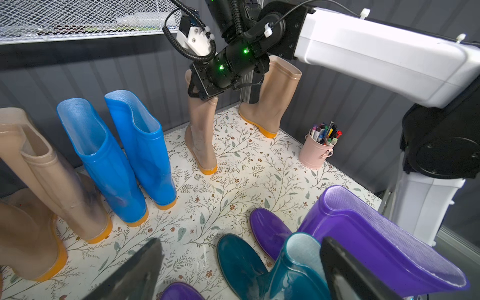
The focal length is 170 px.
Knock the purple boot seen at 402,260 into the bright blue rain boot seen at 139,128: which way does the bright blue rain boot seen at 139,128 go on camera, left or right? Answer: left
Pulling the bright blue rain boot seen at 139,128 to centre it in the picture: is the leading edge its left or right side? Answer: right
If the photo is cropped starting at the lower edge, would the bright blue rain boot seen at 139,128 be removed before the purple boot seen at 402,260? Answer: no
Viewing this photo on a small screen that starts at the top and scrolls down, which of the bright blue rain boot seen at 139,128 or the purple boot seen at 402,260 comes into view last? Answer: the purple boot
